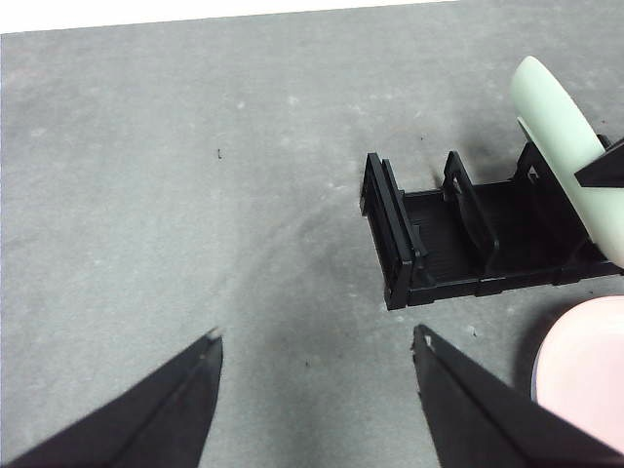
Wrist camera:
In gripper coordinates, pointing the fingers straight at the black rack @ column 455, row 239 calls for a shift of 5.2 in right and 3.4 in down.
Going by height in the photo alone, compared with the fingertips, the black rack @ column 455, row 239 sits higher.
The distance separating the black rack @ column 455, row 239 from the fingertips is 13.3 in.
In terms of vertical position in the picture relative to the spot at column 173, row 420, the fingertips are further up.
